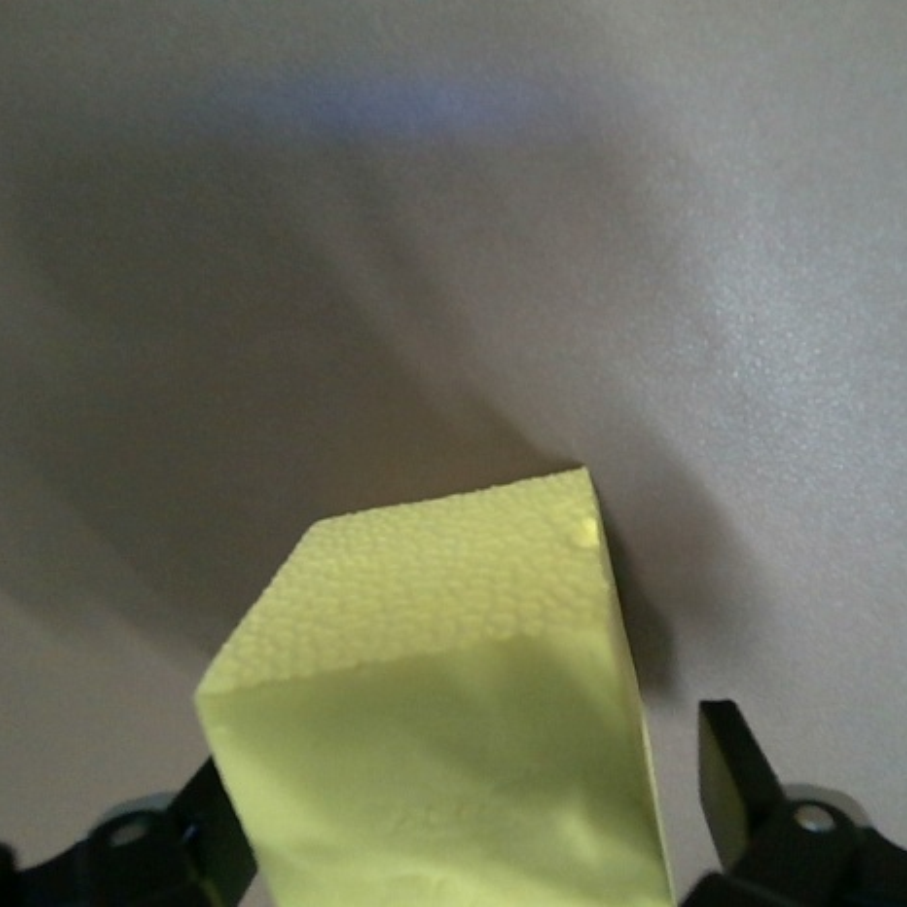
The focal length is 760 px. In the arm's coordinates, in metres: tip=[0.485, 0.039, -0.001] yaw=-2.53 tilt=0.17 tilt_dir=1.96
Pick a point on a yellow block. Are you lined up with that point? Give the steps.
Yellow block: at (421, 701)
Going straight down, the gripper lands at: (498, 702)
Gap right in the image ≈ -0.004 m
Gap up in the image ≈ 0.042 m
Image right, in the arm's axes = (cos(yaw), sin(yaw)) = (cos(-2.53), sin(-2.53)) = (-0.819, -0.574)
Image up, in the arm's axes = (-sin(yaw), cos(yaw)) = (0.574, -0.819)
Move = gap right · image right + gap up · image up = -0.004 · (-0.819, -0.574) + 0.042 · (0.574, -0.819) = (0.027, -0.032) m
Goal = tip + move = (0.485, 0.039) + (0.027, -0.032) = (0.512, 0.007) m
Length of the move = √(0.027² + (-0.032)²) = 0.042 m
Lined up (within 0.02 m)? 0.042 ≥ 0.02, so no
